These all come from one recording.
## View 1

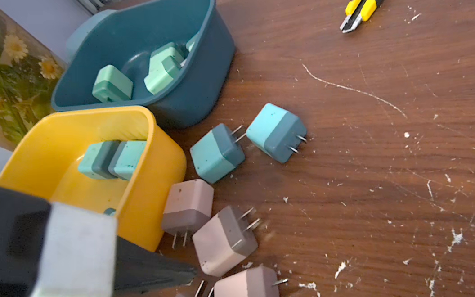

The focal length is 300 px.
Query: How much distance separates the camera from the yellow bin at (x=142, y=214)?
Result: Somewhere near 31.3 cm.
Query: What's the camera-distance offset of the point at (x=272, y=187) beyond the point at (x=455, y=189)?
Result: The point at (x=272, y=187) is farther by 10.0 cm.
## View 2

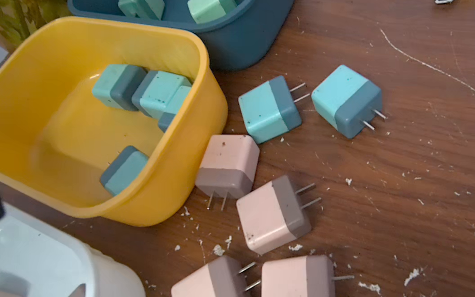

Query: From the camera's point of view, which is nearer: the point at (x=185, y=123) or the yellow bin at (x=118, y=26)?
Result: Looks like the point at (x=185, y=123).
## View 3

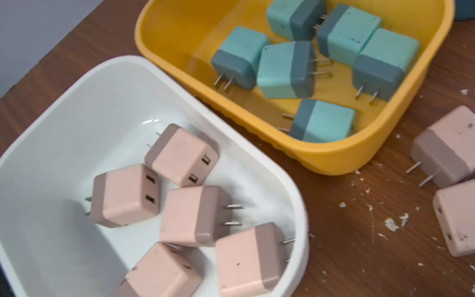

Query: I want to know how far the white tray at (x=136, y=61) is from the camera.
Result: Estimated at 28.8 cm.
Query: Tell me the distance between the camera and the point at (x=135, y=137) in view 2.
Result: It's about 36.7 cm away.
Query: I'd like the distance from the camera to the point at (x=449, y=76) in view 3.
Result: That's 24.9 cm.
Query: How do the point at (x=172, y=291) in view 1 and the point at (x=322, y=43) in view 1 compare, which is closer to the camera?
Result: Should be the point at (x=172, y=291) in view 1.
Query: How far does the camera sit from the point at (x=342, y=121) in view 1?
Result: Roughly 30.2 cm.
